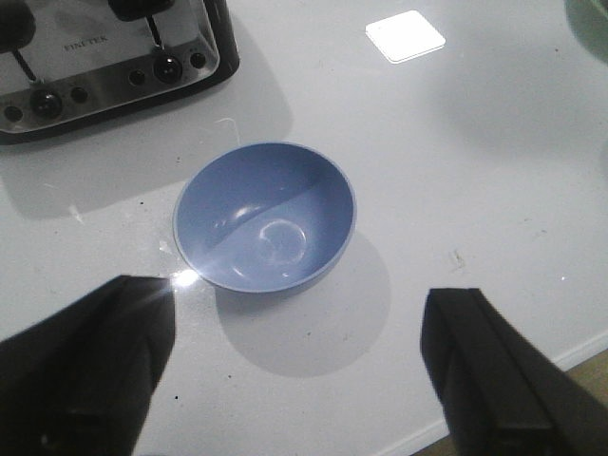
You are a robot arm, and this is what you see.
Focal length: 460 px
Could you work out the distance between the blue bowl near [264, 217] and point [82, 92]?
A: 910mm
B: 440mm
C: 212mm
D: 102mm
C
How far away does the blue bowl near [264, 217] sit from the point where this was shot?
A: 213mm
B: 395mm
B
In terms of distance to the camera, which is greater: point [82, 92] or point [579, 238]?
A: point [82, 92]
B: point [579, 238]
A
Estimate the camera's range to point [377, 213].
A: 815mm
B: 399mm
B
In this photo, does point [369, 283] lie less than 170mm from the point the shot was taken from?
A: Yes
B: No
B
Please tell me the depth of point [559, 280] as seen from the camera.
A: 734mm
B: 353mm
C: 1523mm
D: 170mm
B
